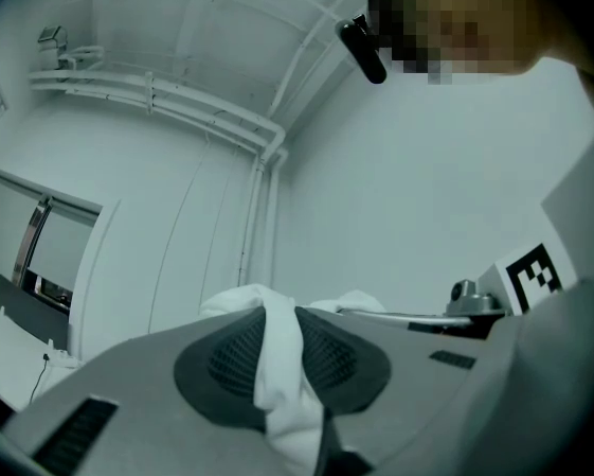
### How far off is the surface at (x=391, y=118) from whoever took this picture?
Somewhere near 812 millimeters.

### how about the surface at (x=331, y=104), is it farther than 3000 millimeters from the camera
no

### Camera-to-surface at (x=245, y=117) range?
Looks like 1134 millimeters.

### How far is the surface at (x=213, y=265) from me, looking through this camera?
1037 millimeters or so.

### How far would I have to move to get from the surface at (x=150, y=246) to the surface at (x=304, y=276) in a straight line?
About 1120 millimeters apart.

